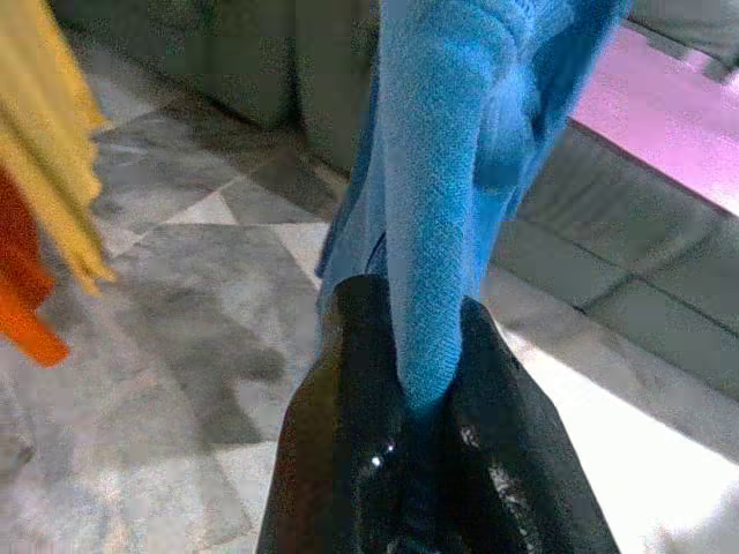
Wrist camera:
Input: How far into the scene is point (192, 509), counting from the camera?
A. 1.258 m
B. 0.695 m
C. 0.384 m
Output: B. 0.695 m
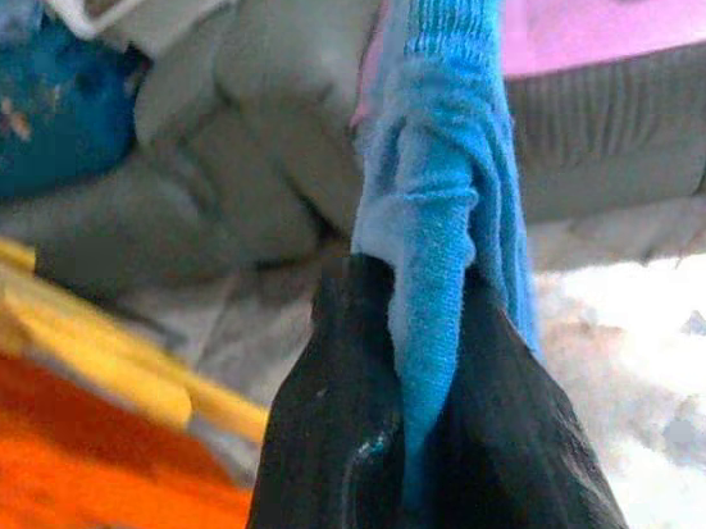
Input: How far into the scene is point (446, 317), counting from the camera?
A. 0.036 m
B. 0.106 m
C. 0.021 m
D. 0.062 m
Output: D. 0.062 m
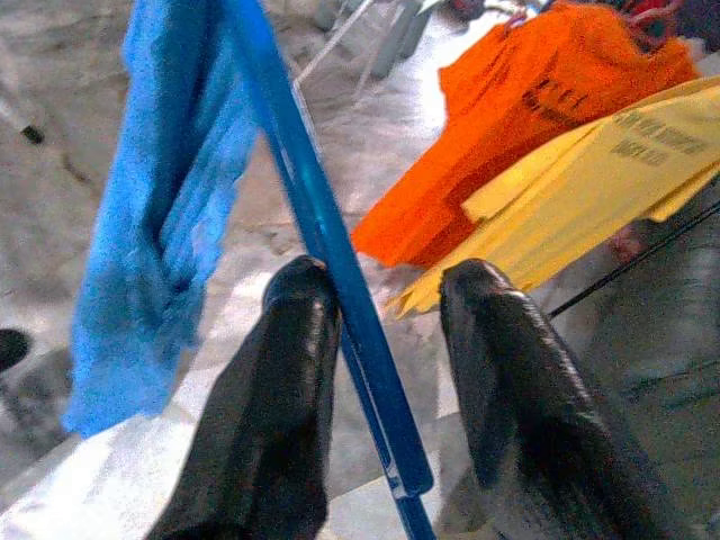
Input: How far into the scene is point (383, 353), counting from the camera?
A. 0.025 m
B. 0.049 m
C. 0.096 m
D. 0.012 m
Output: C. 0.096 m
